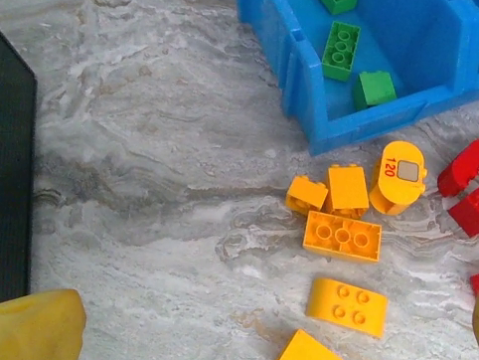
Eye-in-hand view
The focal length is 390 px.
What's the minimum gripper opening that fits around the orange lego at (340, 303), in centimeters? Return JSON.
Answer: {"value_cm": 3.1}
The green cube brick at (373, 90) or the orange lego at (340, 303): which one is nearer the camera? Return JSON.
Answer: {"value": "orange lego"}
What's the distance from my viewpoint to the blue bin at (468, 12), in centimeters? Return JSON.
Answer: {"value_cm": 32.5}
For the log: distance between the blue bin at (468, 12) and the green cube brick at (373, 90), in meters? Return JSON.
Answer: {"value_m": 0.103}
